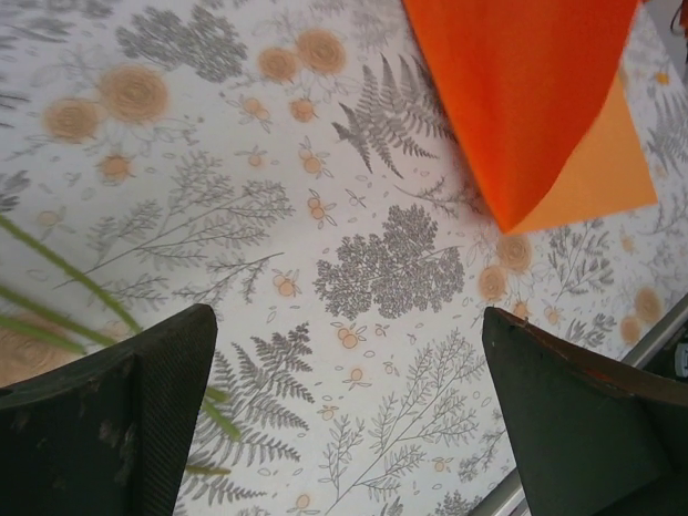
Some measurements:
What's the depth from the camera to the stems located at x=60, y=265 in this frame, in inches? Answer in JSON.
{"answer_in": 10}

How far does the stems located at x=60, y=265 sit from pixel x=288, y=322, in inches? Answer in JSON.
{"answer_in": 6}

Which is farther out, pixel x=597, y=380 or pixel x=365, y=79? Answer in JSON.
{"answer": "pixel x=365, y=79"}

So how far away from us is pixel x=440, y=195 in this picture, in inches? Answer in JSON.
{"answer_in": 14}

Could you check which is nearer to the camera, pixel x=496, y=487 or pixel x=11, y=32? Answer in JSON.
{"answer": "pixel x=11, y=32"}

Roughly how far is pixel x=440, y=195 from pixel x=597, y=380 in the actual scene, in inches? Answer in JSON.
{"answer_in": 12}

